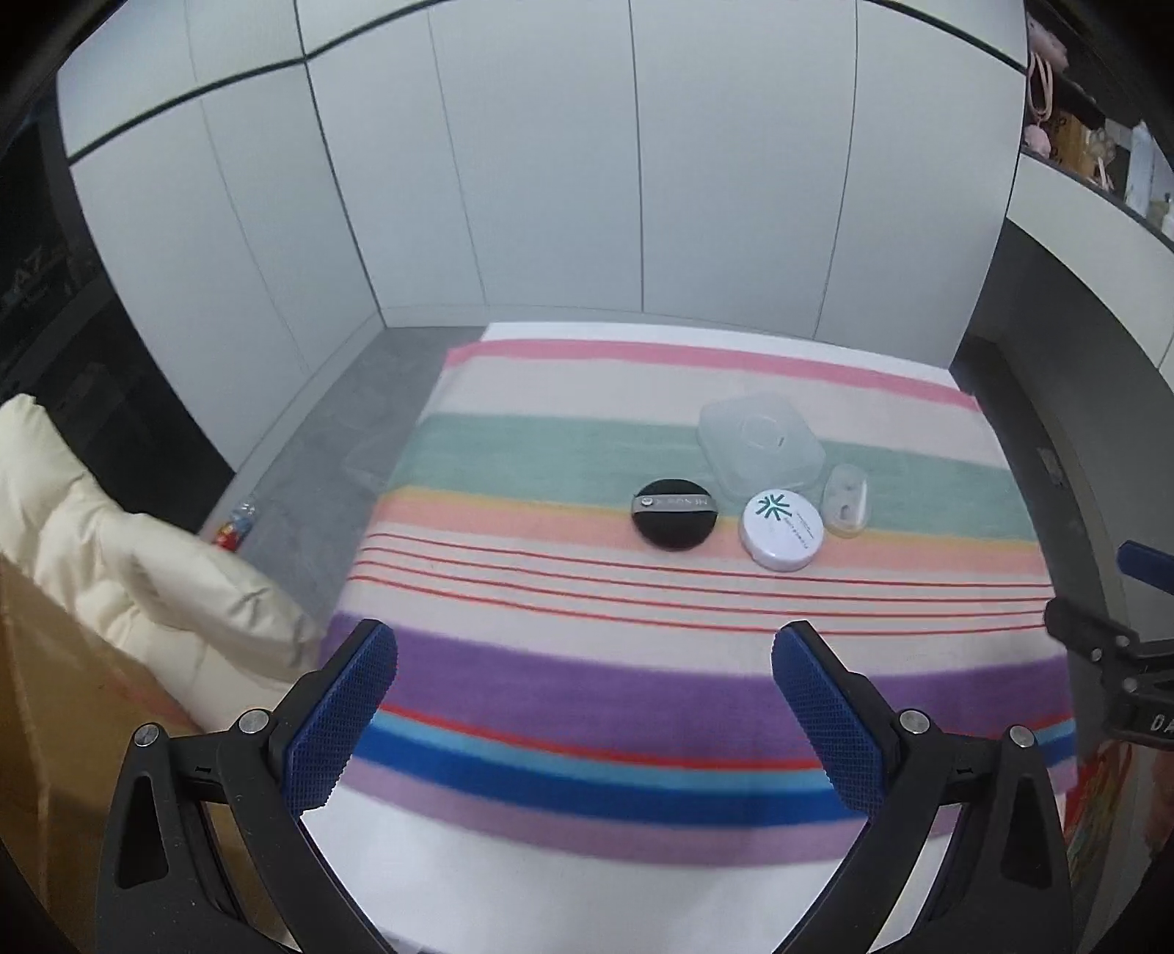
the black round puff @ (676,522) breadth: 5.7 cm
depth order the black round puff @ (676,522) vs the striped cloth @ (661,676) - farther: the black round puff
